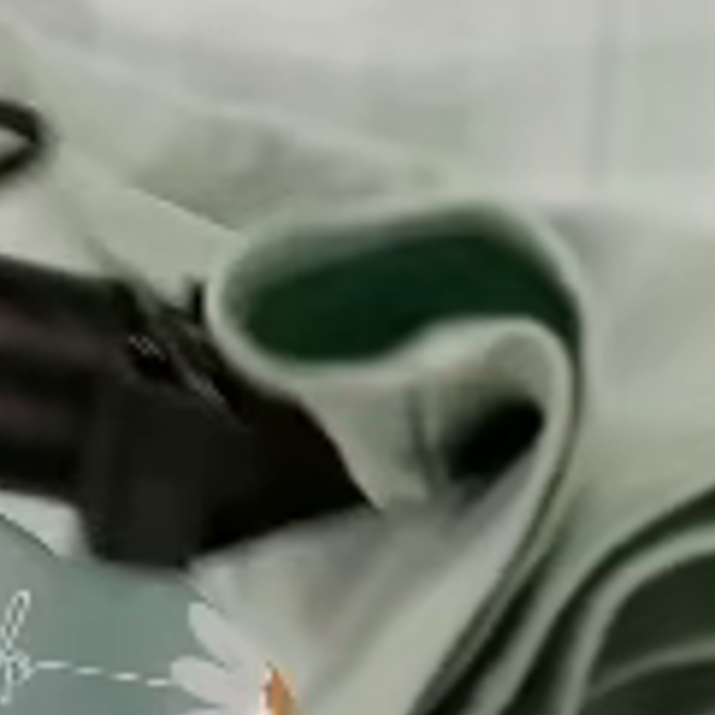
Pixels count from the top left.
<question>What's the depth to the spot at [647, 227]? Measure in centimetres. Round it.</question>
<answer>42</answer>
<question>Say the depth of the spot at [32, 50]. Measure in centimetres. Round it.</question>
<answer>53</answer>
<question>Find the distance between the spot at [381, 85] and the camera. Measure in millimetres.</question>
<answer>467</answer>
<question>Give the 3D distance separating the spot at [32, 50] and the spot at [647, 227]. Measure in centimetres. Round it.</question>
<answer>25</answer>
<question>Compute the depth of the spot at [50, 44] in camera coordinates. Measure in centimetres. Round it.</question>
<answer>53</answer>
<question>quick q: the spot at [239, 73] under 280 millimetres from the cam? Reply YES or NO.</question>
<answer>NO</answer>
